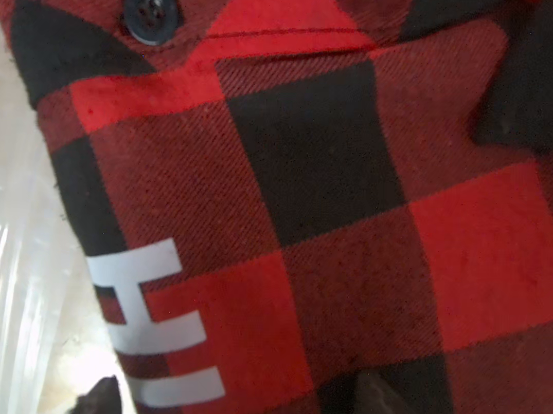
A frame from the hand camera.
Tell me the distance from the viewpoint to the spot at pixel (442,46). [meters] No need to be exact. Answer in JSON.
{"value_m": 0.10}
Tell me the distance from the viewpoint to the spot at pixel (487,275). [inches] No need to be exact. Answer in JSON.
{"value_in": 4}
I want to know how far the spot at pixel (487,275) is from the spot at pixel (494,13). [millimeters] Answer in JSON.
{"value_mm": 67}
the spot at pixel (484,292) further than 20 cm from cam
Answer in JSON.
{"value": false}
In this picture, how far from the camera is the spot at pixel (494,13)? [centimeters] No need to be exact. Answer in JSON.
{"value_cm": 10}
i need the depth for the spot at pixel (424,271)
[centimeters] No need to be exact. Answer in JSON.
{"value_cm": 10}
